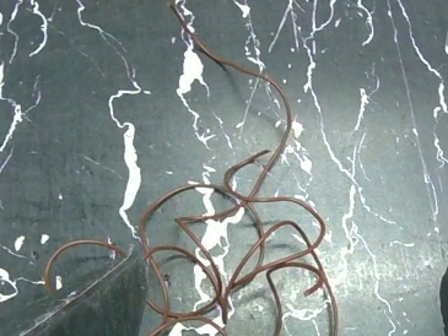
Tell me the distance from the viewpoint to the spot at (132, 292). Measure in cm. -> Roughly 14.2 cm
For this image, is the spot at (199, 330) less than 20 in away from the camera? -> Yes
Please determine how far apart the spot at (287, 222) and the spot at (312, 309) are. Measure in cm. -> Roughly 4.6 cm
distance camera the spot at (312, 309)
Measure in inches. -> Roughly 10.3 in
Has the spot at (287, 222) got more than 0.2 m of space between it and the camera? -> Yes
